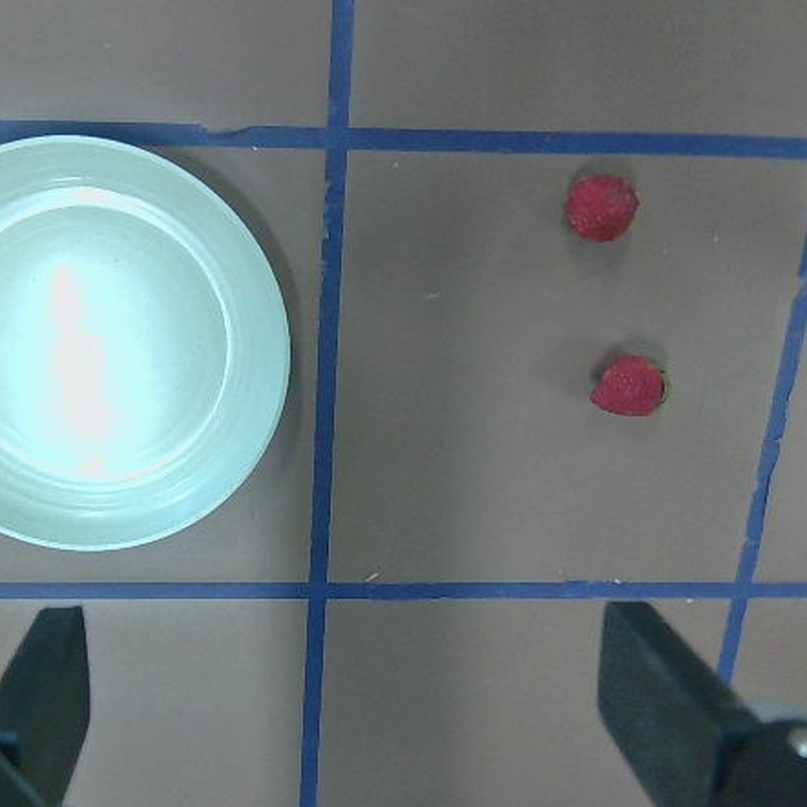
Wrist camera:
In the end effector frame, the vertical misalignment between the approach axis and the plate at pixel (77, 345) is 0.018 metres up.
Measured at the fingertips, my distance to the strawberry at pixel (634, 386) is 0.300 metres.
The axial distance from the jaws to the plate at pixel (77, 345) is 0.262 metres.
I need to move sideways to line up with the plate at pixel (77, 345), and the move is 0.116 metres left.
